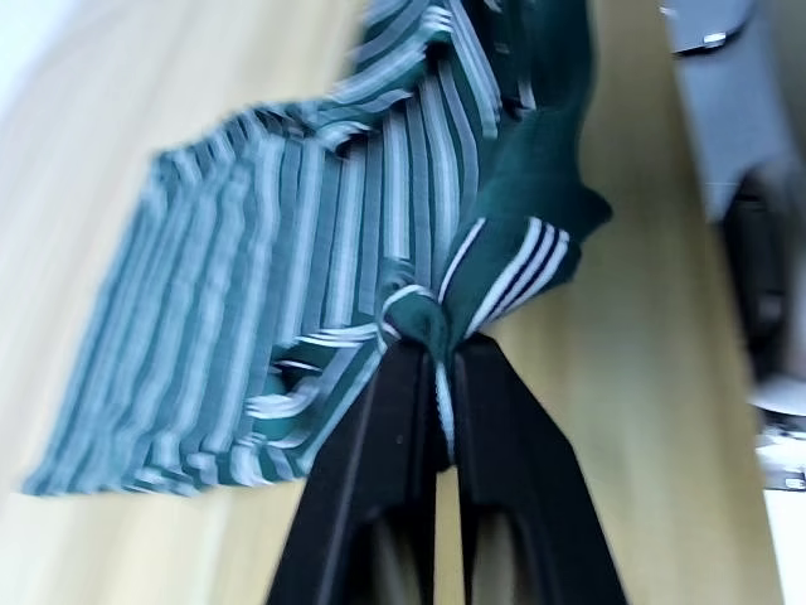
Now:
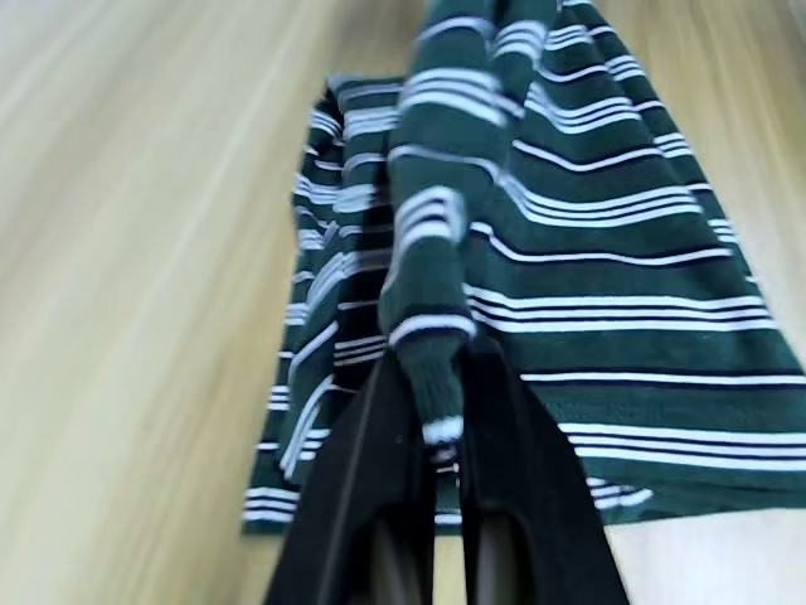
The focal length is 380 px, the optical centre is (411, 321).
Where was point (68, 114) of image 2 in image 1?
[51, 230]
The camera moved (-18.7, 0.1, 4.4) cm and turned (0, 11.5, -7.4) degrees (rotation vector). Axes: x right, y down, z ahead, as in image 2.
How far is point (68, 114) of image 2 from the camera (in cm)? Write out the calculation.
In image 1: (51, 230)
Lens distortion: small
Corrected for the turn = (51, 230) rotated by (0, -11.5, 7.4) degrees = (-110, 143)
Parallax in x = -110 - 68 = -178 px
Pixels from centre = -110 - 411 = -521 px
Depth = (focal length * move right - pixels from centre * move ahead) / parallax = (380 * (-18.7) - (-521) * 4.4) / (-178) = (-7106 - (-2292.4)) / (-178) = -4813.6 / (-178) = 27.0 cm
